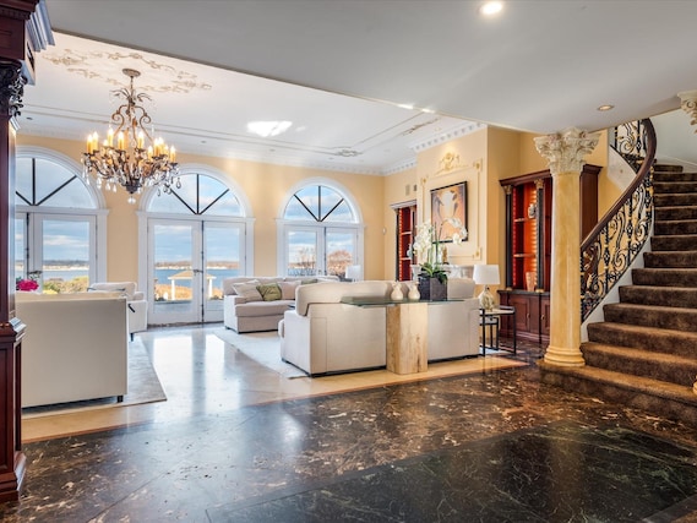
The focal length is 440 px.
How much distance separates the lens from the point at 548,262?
6.64 m

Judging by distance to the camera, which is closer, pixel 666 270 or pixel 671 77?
pixel 671 77

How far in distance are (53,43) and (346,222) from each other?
8563 millimetres

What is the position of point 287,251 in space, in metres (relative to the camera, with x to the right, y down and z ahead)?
(-1.44, -0.23, 10.39)

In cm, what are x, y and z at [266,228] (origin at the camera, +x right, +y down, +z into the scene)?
(-187, -76, 1011)

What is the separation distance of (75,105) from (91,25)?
5.38 m

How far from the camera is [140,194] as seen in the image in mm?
8977

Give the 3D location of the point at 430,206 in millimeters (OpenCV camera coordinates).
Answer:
(1618, -1082, 8533)

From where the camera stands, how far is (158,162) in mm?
6062

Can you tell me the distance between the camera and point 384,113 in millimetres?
7210

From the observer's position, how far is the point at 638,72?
312cm

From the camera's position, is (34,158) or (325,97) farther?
(34,158)

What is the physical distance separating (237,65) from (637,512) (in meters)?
3.61

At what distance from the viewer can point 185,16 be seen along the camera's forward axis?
247 centimetres

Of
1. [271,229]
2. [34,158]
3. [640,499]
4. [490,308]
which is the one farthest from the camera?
[271,229]

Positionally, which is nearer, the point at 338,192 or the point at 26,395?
the point at 26,395

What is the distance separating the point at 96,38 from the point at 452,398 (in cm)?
390

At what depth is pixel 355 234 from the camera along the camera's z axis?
11.2 meters

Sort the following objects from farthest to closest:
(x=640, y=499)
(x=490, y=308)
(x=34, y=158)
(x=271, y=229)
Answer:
(x=271, y=229)
(x=34, y=158)
(x=490, y=308)
(x=640, y=499)

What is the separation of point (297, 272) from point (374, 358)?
569cm

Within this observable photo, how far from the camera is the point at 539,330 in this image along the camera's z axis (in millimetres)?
6575

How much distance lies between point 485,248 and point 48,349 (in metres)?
6.01

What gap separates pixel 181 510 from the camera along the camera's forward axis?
7.42 feet
